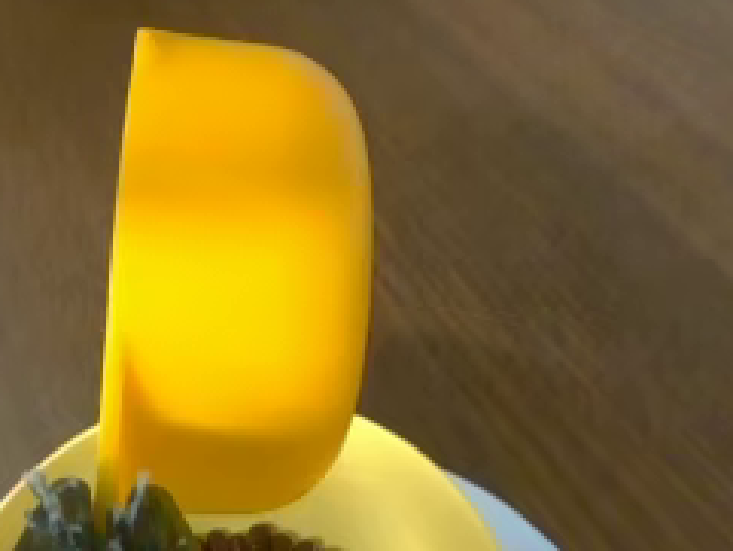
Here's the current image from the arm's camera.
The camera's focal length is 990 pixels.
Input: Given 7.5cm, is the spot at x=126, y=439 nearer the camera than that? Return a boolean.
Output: false
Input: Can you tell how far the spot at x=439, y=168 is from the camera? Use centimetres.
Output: Somewhere near 40.6cm.
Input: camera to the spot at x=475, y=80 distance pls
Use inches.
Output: Maybe 17.3in.
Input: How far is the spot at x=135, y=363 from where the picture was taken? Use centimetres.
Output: Roughly 10.4cm.
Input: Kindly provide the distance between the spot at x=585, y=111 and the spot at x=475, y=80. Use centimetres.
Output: 4.6cm or so.
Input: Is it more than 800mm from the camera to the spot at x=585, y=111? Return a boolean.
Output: false
